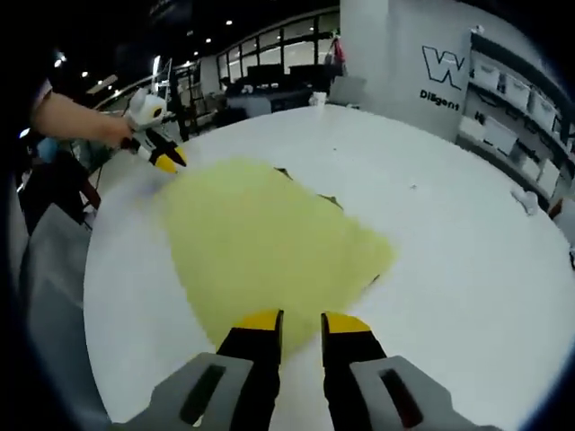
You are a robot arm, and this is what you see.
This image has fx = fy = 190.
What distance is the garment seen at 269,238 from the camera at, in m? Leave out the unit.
0.220

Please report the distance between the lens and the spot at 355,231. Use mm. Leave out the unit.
223

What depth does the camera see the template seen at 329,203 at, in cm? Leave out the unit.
26.1

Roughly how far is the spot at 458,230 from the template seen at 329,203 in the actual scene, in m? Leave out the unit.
0.214

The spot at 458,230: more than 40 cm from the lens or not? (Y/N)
N.

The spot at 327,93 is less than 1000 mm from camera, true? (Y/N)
N.

